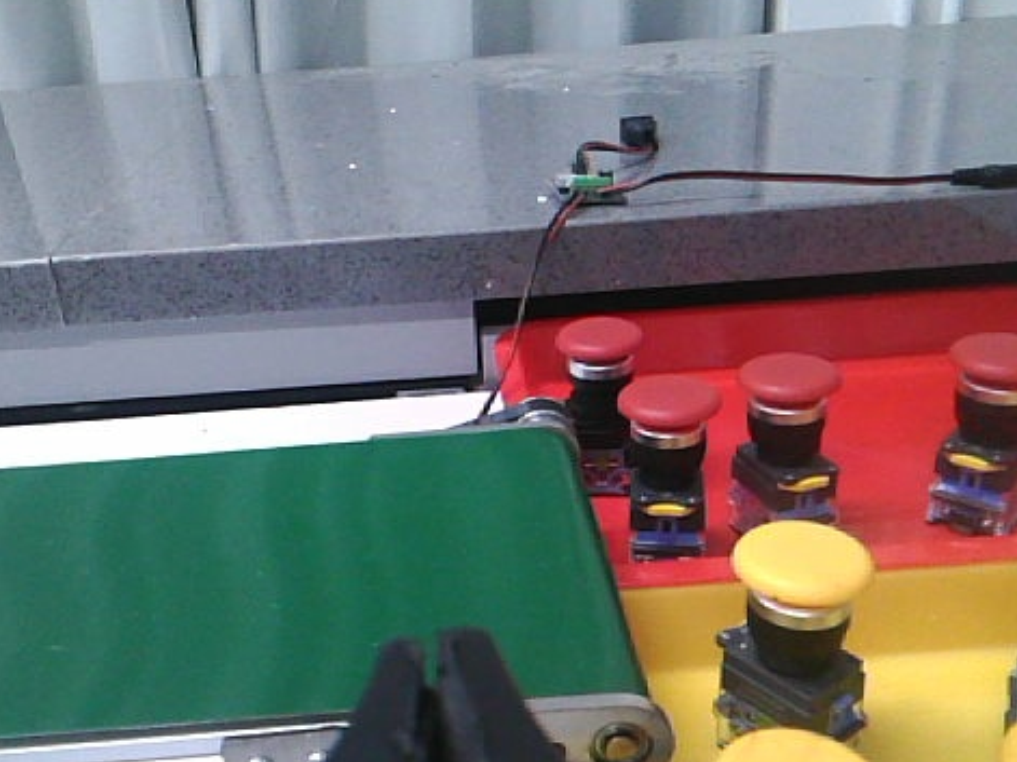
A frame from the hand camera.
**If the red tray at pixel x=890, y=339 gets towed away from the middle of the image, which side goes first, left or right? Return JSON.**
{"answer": "right"}

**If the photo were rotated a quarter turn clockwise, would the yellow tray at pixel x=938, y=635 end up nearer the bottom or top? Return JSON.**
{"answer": "bottom"}

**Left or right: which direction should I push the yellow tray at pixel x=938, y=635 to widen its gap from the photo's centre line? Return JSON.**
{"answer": "right"}

